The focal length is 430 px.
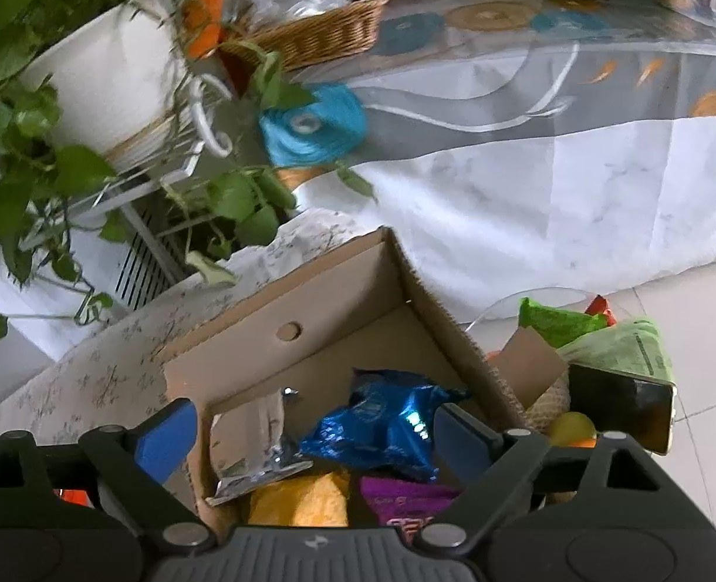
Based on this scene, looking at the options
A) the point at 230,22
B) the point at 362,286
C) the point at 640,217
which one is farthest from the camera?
the point at 640,217

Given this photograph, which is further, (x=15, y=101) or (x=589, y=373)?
(x=589, y=373)

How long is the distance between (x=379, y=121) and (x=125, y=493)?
16.03 inches

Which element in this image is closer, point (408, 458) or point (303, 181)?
point (408, 458)

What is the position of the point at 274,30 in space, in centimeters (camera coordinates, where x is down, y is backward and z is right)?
(-26.8, -38.5, -7.8)

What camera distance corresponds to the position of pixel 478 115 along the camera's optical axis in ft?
1.341

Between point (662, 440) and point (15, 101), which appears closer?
point (15, 101)

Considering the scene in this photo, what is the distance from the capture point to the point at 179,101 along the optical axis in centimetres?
36.3

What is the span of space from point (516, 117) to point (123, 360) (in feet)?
1.626

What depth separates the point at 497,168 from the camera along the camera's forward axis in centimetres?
46.1

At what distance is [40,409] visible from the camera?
0.416 m

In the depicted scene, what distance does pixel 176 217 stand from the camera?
2.204 feet

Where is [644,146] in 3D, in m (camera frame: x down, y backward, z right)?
(-0.177, -0.430, 0.354)

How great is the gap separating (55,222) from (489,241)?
0.496 metres

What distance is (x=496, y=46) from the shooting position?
14.56 inches

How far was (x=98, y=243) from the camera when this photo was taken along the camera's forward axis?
0.585 meters

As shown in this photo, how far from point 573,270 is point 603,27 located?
342 millimetres

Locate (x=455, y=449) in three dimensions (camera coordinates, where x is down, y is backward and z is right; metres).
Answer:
(0.043, -0.112, 0.027)

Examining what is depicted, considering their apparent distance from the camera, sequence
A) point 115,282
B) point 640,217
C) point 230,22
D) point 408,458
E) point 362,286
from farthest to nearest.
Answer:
1. point 115,282
2. point 640,217
3. point 230,22
4. point 362,286
5. point 408,458

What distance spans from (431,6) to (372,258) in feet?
1.381

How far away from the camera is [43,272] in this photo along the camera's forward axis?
45.8cm

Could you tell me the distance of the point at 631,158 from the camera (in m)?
0.444

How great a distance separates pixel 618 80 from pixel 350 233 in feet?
1.149
